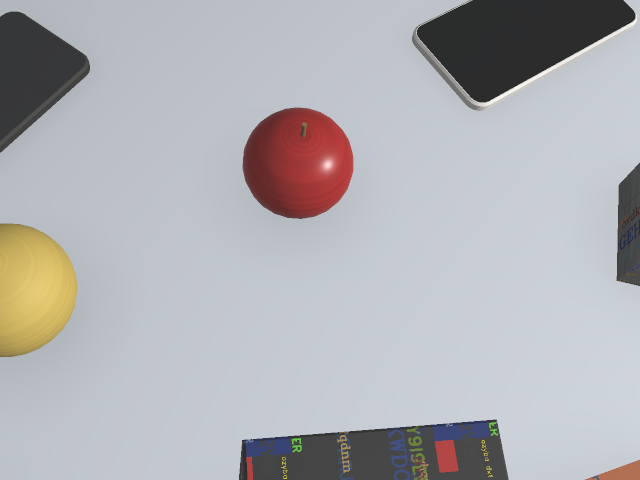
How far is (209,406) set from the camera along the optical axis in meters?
0.395

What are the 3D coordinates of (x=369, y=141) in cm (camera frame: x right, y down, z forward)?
(3.2, -6.3, 47.8)

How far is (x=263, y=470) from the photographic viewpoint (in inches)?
7.46

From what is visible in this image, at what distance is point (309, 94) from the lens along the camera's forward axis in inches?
19.26

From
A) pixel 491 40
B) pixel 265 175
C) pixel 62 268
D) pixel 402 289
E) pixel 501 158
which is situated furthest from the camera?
pixel 491 40

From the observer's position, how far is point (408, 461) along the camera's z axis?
19.4 centimetres

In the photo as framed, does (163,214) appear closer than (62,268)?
No

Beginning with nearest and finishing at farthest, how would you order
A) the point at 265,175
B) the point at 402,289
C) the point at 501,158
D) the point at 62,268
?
the point at 62,268, the point at 265,175, the point at 402,289, the point at 501,158

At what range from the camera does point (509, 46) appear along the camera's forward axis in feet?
1.689

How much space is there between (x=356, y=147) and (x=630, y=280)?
0.605 feet

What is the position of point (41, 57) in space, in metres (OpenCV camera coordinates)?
(-0.174, -0.114, 0.469)

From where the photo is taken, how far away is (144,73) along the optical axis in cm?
48.2

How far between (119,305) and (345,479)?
25.3 centimetres

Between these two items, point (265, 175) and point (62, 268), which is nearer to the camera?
point (62, 268)

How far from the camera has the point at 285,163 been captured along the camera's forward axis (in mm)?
401

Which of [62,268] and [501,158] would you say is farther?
[501,158]

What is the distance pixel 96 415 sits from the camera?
38.7cm

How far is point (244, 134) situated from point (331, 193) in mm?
88

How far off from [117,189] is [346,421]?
18.9cm

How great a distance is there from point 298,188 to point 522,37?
0.222 metres

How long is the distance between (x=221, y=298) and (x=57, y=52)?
0.633ft

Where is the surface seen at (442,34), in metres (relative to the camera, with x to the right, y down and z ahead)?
(0.084, -0.140, 0.513)

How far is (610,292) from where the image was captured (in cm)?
45.0
